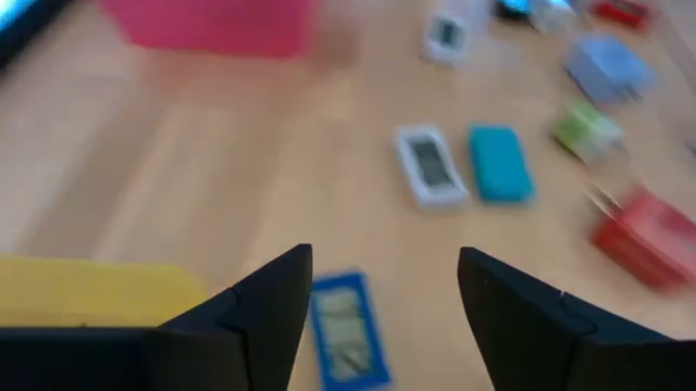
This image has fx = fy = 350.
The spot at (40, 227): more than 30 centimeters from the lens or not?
no
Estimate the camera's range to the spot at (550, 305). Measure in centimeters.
Its depth is about 7 centimeters.
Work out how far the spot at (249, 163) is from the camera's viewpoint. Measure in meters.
0.26 meters or so.
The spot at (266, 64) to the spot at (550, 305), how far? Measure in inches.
I get 12 inches.
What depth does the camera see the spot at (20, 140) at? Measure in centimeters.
Depth: 26 centimeters.
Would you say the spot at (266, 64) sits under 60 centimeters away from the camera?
yes
